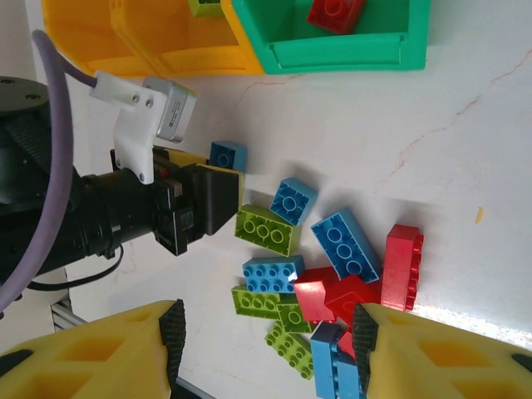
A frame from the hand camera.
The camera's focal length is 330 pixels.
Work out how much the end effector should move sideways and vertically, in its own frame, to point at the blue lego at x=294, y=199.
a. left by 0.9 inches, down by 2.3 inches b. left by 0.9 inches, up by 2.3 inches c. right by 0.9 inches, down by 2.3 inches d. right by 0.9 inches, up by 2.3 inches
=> c. right by 0.9 inches, down by 2.3 inches
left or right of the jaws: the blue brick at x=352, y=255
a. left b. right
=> b. right
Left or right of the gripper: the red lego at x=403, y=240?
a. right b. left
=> a. right
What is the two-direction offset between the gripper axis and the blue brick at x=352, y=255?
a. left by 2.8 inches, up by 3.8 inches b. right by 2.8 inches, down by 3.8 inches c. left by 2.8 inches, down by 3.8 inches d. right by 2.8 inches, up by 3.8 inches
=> b. right by 2.8 inches, down by 3.8 inches
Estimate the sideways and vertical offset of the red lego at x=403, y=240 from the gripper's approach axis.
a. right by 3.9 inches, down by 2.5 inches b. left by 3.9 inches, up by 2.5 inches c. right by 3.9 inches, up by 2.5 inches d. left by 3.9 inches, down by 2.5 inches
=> a. right by 3.9 inches, down by 2.5 inches
